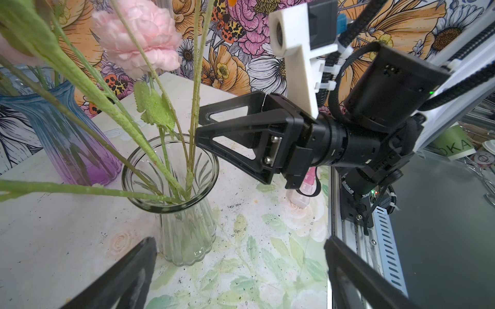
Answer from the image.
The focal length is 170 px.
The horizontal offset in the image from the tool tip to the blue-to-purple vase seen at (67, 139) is 29.6 cm left.
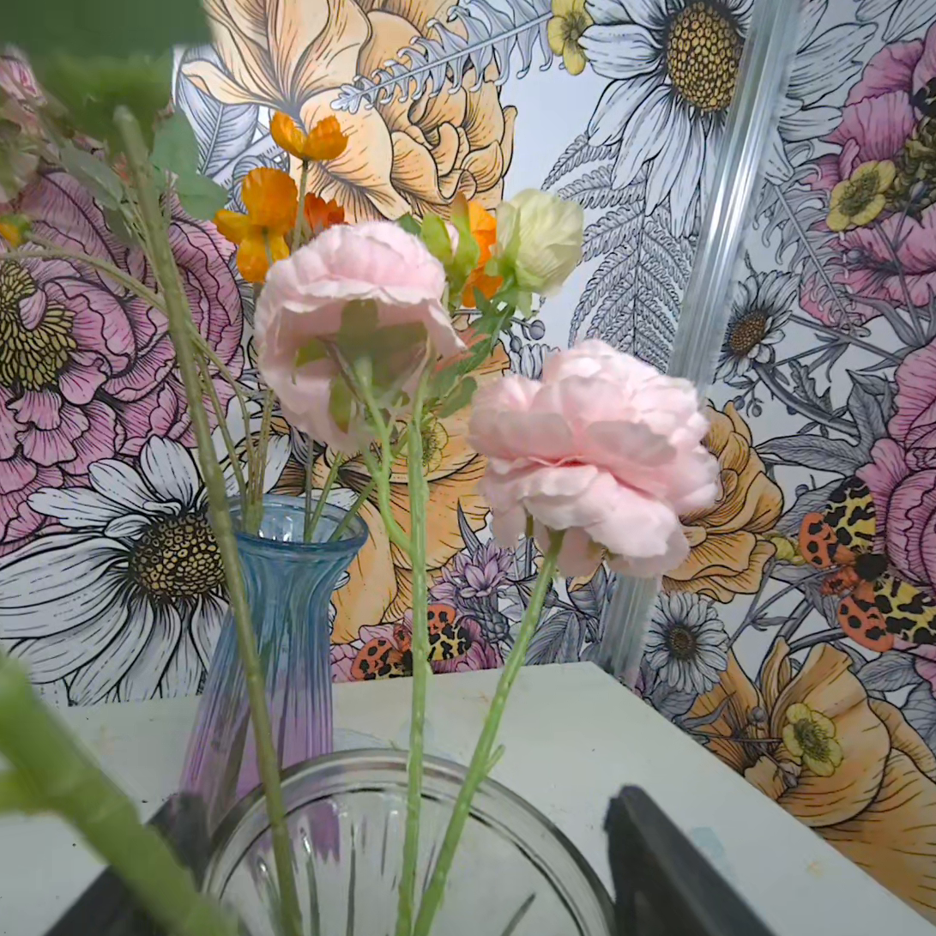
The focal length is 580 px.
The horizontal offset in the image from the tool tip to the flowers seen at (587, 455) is 5.5 cm right.
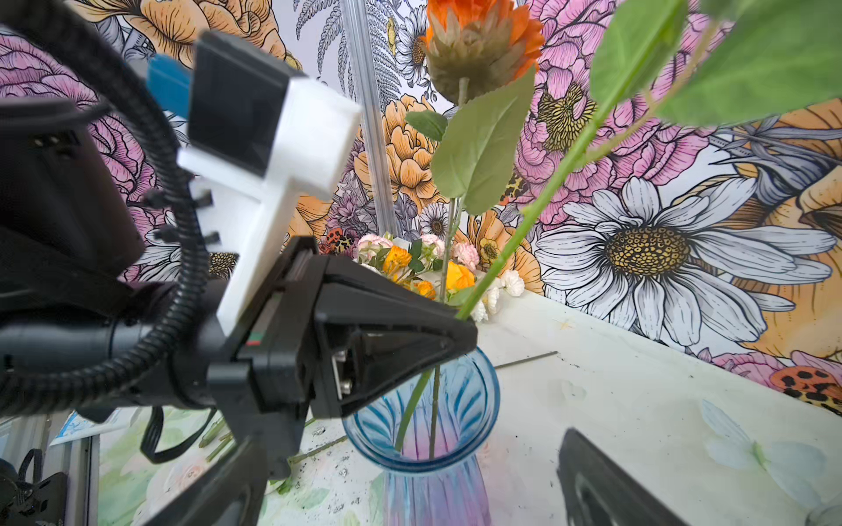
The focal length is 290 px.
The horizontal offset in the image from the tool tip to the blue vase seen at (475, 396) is 4.4 cm right.
